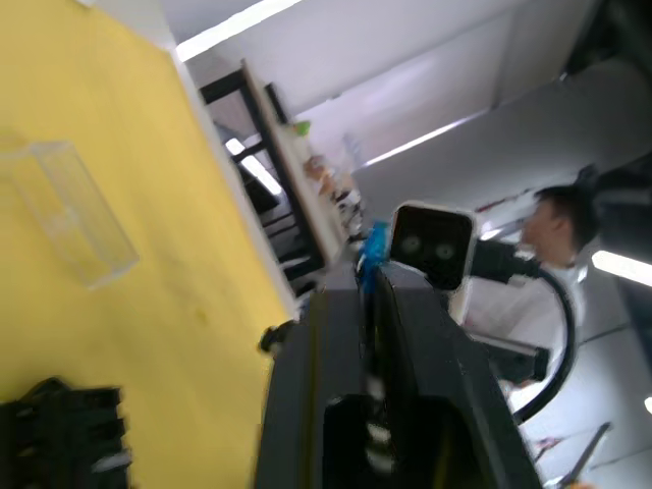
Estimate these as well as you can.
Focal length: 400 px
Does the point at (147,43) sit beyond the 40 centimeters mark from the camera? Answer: Yep
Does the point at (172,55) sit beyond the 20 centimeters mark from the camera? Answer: Yep
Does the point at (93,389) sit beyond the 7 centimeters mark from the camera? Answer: Yep
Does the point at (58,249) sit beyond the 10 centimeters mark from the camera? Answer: Yep
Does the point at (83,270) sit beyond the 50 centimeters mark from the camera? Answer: Nope
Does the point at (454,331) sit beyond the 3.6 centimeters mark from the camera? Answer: Yep
